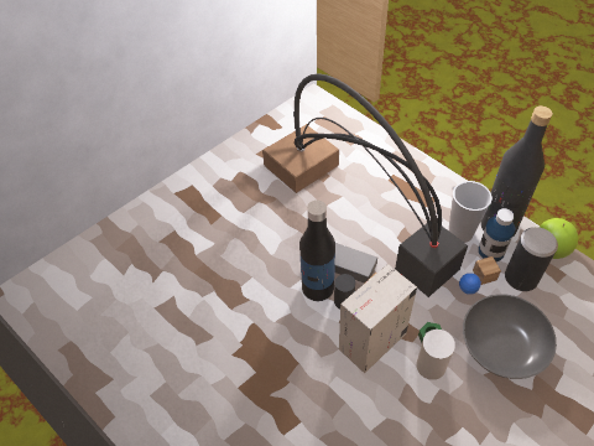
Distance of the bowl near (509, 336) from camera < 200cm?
yes
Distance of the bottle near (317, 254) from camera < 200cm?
yes
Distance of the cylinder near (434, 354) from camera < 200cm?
yes
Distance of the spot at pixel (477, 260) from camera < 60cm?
no
